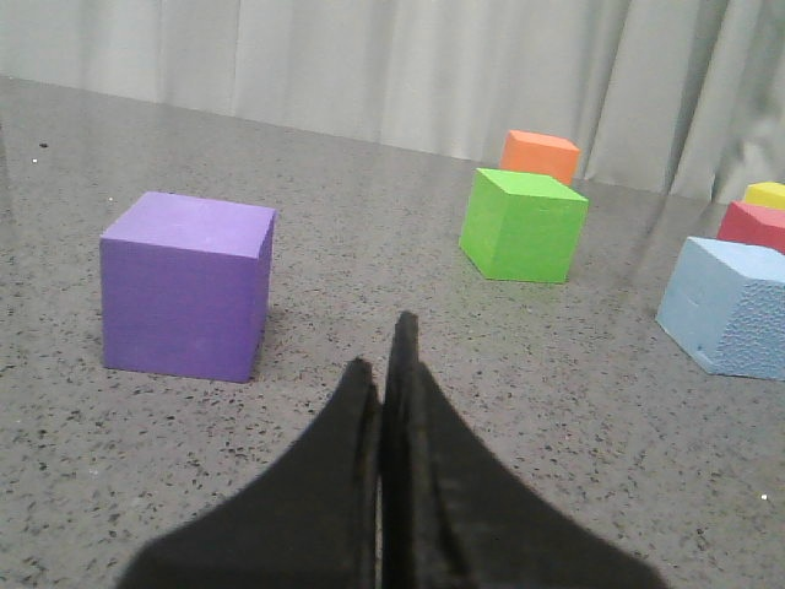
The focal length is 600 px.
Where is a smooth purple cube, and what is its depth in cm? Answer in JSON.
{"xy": [187, 285], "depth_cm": 24.0}
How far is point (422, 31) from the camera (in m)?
0.711
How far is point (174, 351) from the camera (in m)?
0.251
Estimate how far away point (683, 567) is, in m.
0.208
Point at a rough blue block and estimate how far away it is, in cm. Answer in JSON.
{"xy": [730, 307], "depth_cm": 32.9}
